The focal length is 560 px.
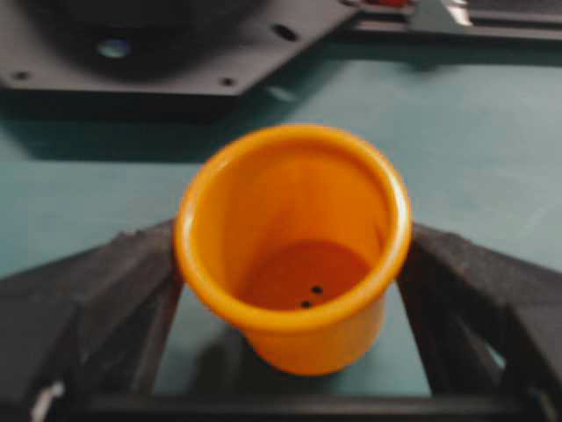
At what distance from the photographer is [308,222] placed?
16.5cm

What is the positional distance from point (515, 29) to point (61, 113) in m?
0.207

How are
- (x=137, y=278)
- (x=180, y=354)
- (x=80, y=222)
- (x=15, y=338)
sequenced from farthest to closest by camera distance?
(x=80, y=222)
(x=180, y=354)
(x=137, y=278)
(x=15, y=338)

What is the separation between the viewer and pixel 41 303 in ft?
0.308

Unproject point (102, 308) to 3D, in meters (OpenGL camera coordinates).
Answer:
(-0.030, -0.018, -0.098)

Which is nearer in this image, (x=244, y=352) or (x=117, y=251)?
(x=117, y=251)

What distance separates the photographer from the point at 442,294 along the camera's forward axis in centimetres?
12.2

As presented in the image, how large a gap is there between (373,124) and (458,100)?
44 millimetres

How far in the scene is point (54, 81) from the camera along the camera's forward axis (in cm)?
21.1

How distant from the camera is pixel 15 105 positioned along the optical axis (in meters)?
0.222

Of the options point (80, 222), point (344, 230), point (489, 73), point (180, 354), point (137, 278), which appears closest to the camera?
point (137, 278)

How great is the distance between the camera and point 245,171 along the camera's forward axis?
149 mm

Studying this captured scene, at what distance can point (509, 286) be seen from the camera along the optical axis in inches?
4.01

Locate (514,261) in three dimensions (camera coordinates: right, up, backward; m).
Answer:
(0.050, -0.011, -0.116)

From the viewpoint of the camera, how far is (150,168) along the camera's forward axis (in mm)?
223

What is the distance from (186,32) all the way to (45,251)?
103 millimetres

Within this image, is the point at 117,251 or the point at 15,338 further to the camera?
the point at 117,251

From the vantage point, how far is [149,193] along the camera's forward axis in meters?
0.216

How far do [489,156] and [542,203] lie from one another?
0.029 metres

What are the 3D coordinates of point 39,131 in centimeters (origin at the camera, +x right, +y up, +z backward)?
(-9.6, 3.1, -23.0)

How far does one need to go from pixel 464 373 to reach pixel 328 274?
55 millimetres

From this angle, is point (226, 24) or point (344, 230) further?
point (226, 24)

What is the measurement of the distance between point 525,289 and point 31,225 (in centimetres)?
17.1
